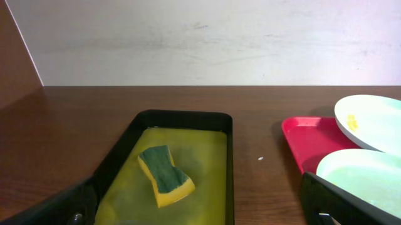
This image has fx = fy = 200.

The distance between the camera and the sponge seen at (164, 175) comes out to 28cm.
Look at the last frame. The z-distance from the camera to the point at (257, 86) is 61cm.
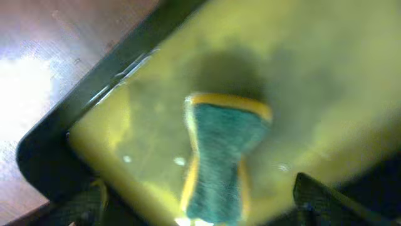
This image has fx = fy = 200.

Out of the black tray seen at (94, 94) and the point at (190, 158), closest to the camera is the black tray seen at (94, 94).
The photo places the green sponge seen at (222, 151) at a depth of 13cm.
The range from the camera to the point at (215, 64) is 14cm.
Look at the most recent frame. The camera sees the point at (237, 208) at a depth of 14cm.
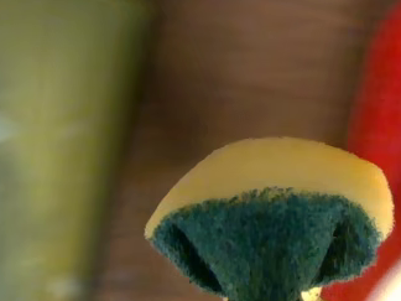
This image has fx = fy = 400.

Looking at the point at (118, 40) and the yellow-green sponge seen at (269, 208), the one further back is the point at (118, 40).
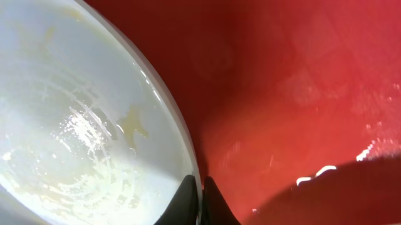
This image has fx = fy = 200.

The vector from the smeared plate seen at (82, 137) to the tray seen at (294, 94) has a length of 11cm.
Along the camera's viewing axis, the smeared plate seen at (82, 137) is 11cm out.
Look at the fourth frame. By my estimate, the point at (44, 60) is 10cm from the camera.
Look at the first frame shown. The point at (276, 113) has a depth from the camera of 48cm.
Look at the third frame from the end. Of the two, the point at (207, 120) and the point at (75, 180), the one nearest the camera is the point at (207, 120).
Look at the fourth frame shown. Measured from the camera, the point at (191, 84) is 8cm away.
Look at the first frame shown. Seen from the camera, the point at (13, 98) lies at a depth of 55cm.
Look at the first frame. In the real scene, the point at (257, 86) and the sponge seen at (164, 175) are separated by 43cm, point to point.
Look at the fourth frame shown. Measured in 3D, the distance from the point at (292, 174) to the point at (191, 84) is 6cm.
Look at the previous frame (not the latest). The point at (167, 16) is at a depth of 19cm.
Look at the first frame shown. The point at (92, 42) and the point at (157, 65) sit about 19cm from each other.
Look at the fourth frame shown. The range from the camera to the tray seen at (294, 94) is 7cm.
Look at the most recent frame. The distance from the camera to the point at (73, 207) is 13cm.
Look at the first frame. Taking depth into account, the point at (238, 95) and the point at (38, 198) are 47cm apart.
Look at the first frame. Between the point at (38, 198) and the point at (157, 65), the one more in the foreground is the point at (38, 198).
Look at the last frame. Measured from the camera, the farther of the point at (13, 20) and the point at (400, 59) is the point at (13, 20).
